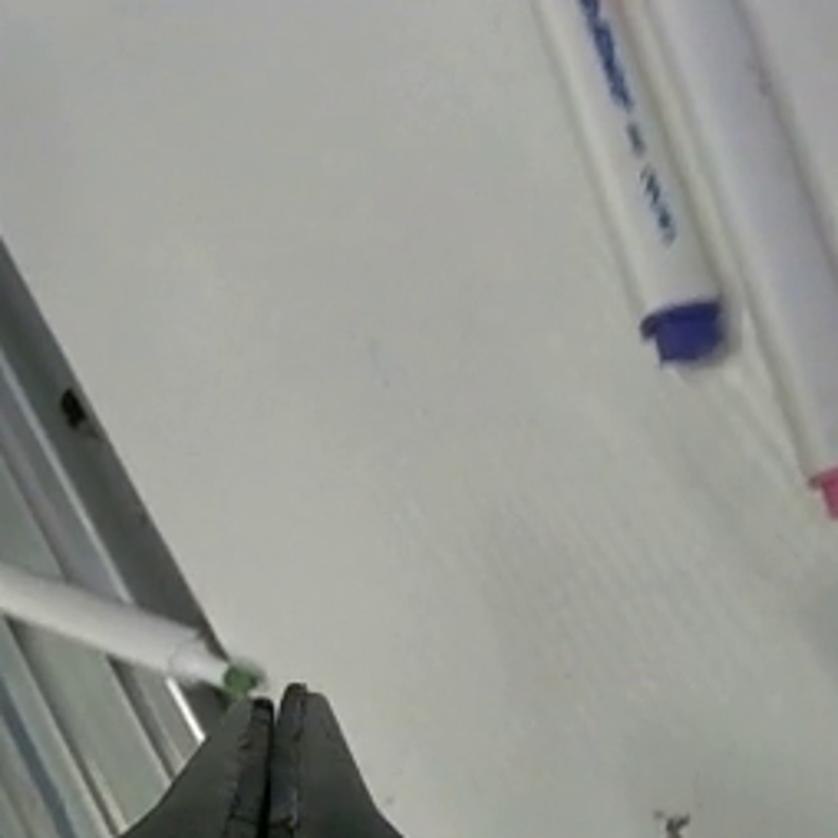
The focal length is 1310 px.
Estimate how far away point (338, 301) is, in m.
0.255
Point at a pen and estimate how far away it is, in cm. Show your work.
Location: (668, 272)
Opposite edges: (555, 64), (630, 38)
Size in pixels = √((630 - 555)² + (64 - 38)²) = 79 px
Actual size ≈ 1.2 cm
Distance = focal length · actual size / size in pixels = 1310 · 1.2 / 79 = 19.9 cm
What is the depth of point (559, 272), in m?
0.220
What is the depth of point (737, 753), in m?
0.205
